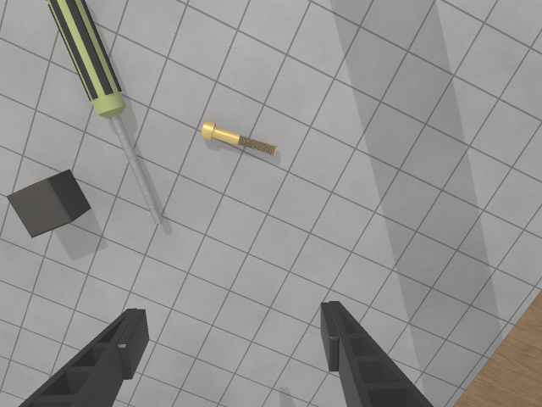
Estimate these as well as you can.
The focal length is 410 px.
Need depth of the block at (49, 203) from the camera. Around 20.2 cm
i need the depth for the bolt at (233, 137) Around 20.7 cm
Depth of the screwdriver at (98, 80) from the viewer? Around 19.3 cm
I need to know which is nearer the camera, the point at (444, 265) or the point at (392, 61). The point at (392, 61)
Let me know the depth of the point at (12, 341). Around 25.5 cm
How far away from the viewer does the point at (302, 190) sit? Around 22.3 cm
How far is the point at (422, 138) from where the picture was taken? Around 21.3 cm
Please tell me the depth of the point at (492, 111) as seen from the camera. Around 20.8 cm
